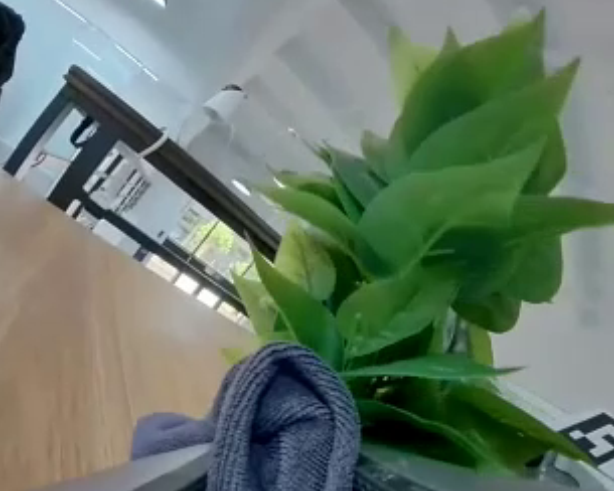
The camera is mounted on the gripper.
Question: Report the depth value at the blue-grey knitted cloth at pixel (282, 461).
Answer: 0.075 metres

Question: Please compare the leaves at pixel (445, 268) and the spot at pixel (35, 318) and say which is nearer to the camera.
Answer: the leaves at pixel (445, 268)

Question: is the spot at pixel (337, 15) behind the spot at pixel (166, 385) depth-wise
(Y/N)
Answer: Y

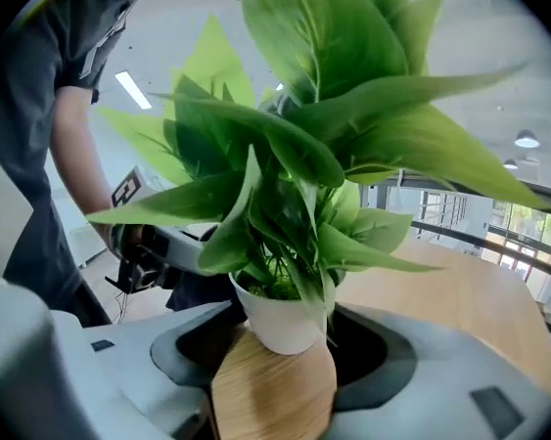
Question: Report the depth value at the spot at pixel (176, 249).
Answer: 0.121 metres

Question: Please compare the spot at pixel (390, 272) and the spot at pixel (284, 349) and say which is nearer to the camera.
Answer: the spot at pixel (284, 349)

